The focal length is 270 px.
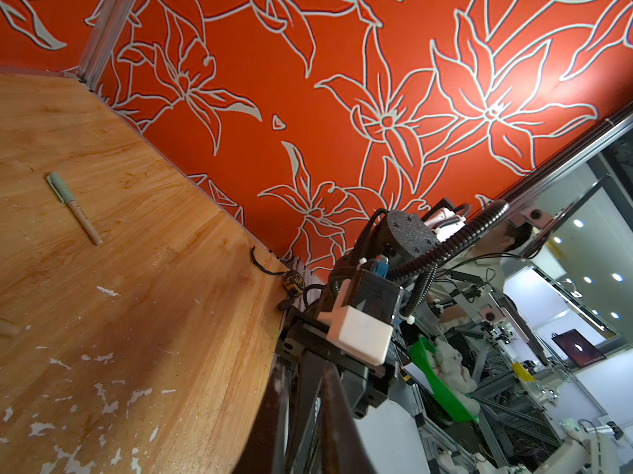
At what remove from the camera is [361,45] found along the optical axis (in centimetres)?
61.3

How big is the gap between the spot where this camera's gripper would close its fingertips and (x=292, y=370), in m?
0.20

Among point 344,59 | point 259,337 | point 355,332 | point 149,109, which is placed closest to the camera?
point 355,332

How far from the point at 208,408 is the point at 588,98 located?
3.179 ft

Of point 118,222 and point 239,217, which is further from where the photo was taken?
point 239,217

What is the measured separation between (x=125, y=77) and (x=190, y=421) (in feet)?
2.54

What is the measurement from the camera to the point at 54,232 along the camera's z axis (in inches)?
13.85

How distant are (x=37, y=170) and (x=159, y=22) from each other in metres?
0.45

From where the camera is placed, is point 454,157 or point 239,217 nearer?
point 454,157

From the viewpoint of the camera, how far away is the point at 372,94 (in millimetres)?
656

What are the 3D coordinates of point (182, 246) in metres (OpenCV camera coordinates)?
(-0.273, 0.018, 0.522)

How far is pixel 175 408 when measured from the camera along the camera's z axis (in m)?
0.34

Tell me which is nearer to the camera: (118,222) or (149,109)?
(118,222)

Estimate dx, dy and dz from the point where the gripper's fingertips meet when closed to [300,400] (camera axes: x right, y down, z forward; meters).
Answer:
(-0.006, 0.074, 0.119)

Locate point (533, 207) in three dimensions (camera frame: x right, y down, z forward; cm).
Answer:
(55.0, -7.2, 72.4)

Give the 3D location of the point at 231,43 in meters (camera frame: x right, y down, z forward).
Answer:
(-0.207, -0.440, 0.617)

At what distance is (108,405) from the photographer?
0.950ft

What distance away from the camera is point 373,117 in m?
0.68

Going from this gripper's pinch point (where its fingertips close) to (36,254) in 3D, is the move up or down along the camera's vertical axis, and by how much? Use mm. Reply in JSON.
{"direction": "up", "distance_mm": 27}

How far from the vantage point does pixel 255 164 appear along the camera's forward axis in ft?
2.43

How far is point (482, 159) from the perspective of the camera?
71.2 centimetres

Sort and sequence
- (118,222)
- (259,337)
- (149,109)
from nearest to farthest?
(118,222) → (259,337) → (149,109)

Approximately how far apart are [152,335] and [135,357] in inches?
1.48

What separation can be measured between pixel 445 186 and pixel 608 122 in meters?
0.35

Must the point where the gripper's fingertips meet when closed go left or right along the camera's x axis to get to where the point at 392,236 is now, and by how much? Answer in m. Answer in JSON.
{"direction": "right", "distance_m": 0.080}

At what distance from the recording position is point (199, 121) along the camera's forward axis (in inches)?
27.37

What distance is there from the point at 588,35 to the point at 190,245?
0.93m
